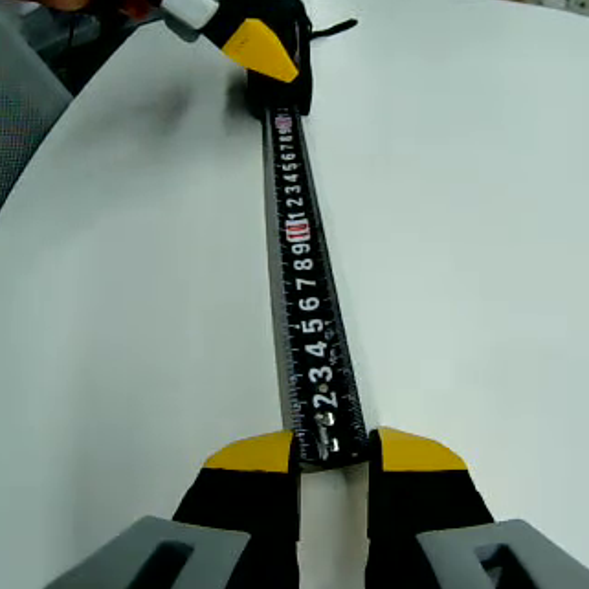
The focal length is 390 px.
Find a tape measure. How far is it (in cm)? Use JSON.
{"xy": [329, 432], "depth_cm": 11.0}
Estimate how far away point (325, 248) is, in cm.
17.4
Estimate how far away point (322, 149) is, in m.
0.240
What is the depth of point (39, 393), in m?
0.129
